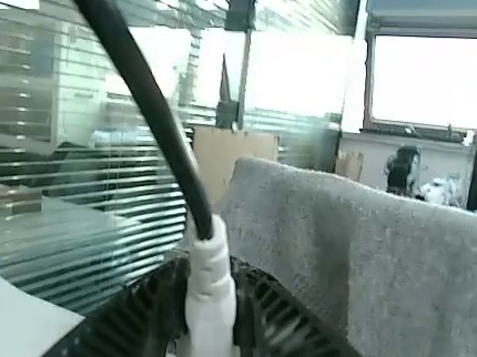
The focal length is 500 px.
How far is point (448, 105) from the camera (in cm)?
256.1
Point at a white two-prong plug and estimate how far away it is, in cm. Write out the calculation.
Position in the image: (205, 313)
Endpoints: (185, 306), (235, 306)
Size in the image = 235 − 185 = 50 px
True size ≈ 1.2 cm
Distance = focal length × true size ÷ size in the image = 500 × 1.2 ÷ 50 = 12.0 cm
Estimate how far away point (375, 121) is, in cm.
270.4
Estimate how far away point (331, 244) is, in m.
0.46
